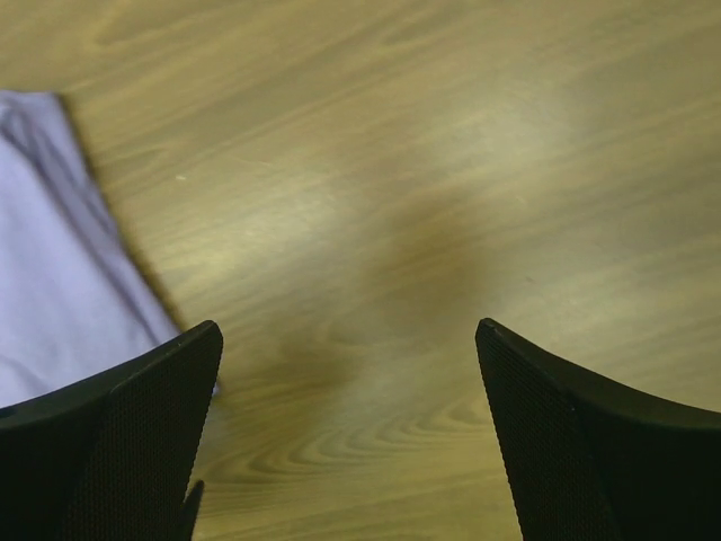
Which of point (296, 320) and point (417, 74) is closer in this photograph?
point (417, 74)

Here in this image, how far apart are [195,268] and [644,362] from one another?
10.37 inches

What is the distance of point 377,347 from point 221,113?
16.3cm

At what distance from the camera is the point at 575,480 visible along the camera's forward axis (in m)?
0.08

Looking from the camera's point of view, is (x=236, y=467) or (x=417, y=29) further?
(x=236, y=467)

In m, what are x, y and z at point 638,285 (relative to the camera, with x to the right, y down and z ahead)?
(0.144, 0.007, 0.230)

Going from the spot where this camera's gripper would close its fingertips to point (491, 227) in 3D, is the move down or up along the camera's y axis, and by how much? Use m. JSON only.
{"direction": "up", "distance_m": 0.044}

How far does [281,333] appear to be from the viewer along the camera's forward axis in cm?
27.0

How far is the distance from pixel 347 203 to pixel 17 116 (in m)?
0.20

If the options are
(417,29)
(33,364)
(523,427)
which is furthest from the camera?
(33,364)

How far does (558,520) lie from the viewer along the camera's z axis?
89 mm

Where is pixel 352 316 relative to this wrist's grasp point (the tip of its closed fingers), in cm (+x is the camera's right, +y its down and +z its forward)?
(-0.1, 0.6, 11.2)

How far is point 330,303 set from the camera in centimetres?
26.2

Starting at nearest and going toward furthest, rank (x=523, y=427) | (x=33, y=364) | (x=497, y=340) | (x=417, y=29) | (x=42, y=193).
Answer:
(x=523, y=427) < (x=497, y=340) < (x=417, y=29) < (x=42, y=193) < (x=33, y=364)

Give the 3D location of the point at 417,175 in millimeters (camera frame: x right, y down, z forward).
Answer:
(29, -53, 241)

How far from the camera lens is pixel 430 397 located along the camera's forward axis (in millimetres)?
261

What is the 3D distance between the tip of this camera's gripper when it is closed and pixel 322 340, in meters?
0.12

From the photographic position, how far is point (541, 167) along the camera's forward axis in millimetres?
229

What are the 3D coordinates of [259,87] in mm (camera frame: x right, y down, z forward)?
(-58, -104, 247)

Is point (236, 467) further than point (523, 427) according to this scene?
Yes

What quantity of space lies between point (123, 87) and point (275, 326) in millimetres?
169

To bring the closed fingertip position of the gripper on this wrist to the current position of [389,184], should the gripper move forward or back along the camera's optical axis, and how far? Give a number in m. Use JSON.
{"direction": "forward", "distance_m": 0.095}

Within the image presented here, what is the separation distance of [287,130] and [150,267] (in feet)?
0.41

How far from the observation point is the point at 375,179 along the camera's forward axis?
9.64 inches

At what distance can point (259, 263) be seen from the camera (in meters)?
0.27

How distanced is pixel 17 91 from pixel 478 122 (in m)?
0.28

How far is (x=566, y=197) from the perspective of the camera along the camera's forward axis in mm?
229
